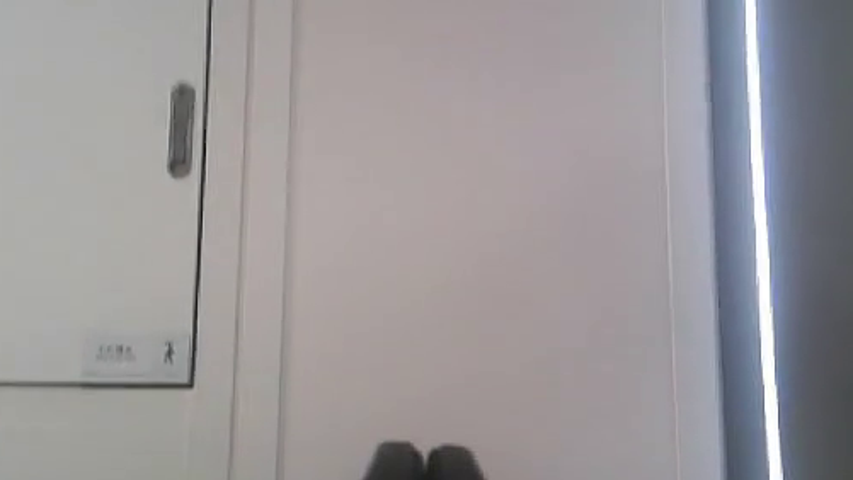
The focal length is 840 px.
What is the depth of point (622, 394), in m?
1.035
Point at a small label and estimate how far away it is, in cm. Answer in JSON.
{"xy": [131, 354], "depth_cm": 98.4}
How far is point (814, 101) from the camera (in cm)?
90.3
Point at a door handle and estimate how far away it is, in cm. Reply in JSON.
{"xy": [181, 131], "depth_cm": 100.3}
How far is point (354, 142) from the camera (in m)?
1.043
